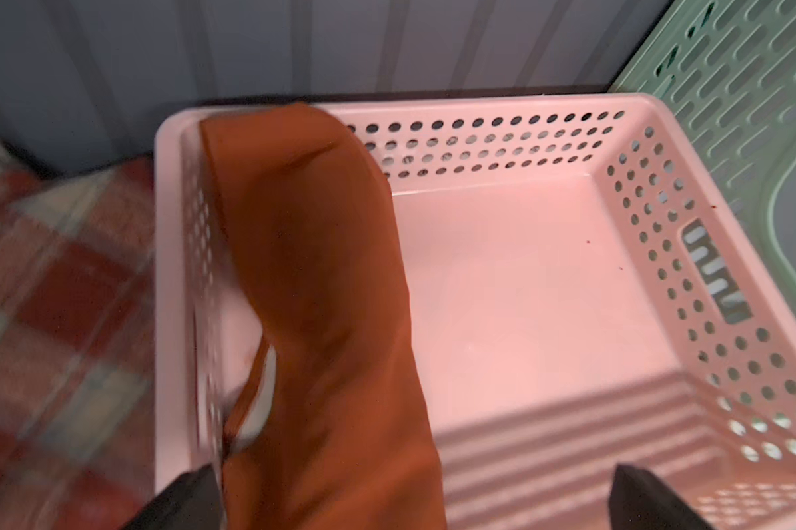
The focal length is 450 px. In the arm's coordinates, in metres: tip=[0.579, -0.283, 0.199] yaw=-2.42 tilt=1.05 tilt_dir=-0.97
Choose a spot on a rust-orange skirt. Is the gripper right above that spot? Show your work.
Rust-orange skirt: at (323, 325)
Where the gripper would land: (354, 516)
Error right in the picture ≈ -0.020 m
Error up in the picture ≈ 0.076 m
Picture right, in the arm's axes = (cos(yaw), sin(yaw)) = (cos(-2.42), sin(-2.42)) = (-0.751, -0.661)
Picture up, in the arm's axes = (-sin(yaw), cos(yaw)) = (0.661, -0.751)
Move = error right × picture right + error up × picture up = -0.020 × (-0.751, -0.661) + 0.076 × (0.661, -0.751) = (0.065, -0.044) m
Goal = tip + move = (0.579, -0.283) + (0.065, -0.044) = (0.644, -0.327) m
Distance to move = √(0.065² + (-0.044)²) = 0.078 m
Lined up (within 0.02 m)? 0.078 ≥ 0.02, so no
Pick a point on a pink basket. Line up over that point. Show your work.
Pink basket: at (740, 367)
Where the gripper would land: (354, 516)
Error right in the picture ≈ 0.239 m
Error up in the picture ≈ 0.078 m
Picture right, in the arm's axes = (cos(yaw), sin(yaw)) = (cos(-2.42), sin(-2.42)) = (-0.751, -0.661)
Picture up, in the arm's axes = (-sin(yaw), cos(yaw)) = (0.661, -0.751)
Move = error right × picture right + error up × picture up = 0.239 × (-0.751, -0.661) + 0.078 × (0.661, -0.751) = (-0.128, -0.217) m
Goal = tip + move = (0.579, -0.283) + (-0.128, -0.217) = (0.451, -0.500) m
Distance to move = √((-0.128)² + (-0.217)²) = 0.252 m
Lined up before moving (within 0.02 m)? 0.252 ≥ 0.02, so no
